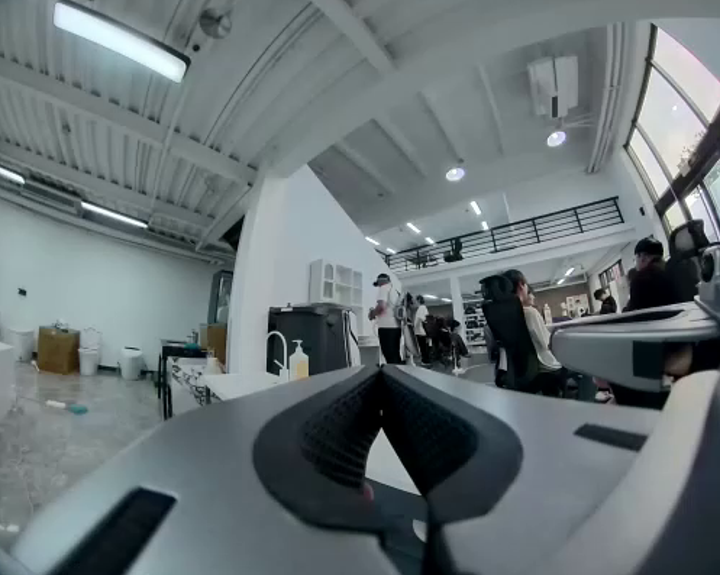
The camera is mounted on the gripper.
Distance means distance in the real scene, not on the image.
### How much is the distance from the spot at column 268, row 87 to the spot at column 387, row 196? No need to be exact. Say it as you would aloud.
Seven hundred seventeen centimetres.

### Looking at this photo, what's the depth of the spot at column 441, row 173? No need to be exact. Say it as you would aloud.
Six hundred sixty-six centimetres.

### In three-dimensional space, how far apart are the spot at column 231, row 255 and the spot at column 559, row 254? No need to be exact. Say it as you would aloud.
Eight hundred two centimetres.

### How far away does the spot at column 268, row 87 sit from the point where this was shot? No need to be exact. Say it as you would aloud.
One hundred twenty-four centimetres.

